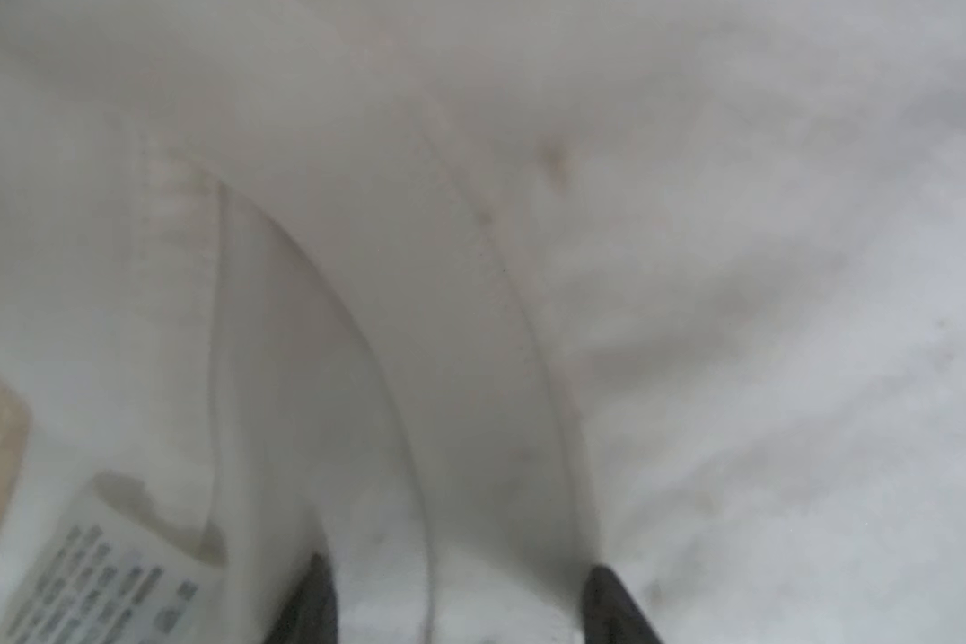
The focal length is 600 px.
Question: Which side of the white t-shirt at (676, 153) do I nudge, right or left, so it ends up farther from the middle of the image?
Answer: Left.

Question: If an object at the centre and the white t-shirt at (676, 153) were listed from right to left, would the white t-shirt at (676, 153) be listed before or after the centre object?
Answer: Before.

